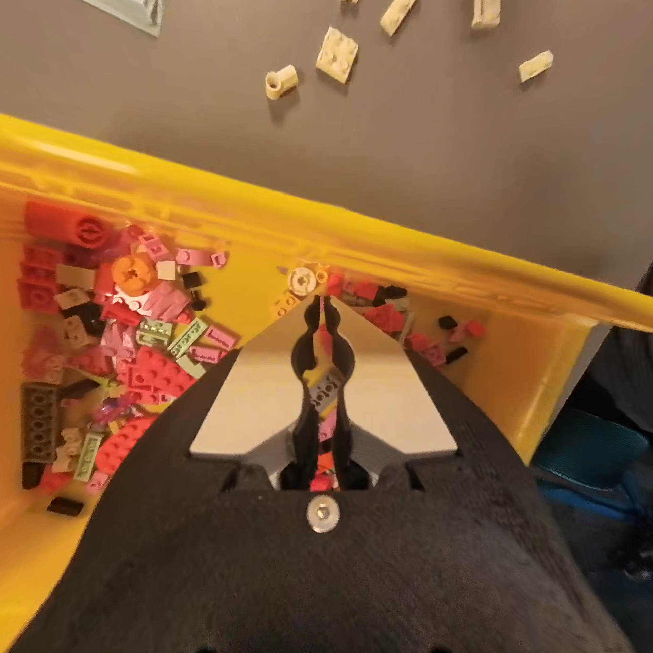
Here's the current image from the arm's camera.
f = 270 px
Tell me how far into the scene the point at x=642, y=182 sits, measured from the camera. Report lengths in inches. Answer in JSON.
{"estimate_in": 7.0}

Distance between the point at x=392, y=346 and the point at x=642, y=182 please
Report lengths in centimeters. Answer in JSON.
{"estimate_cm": 22.1}

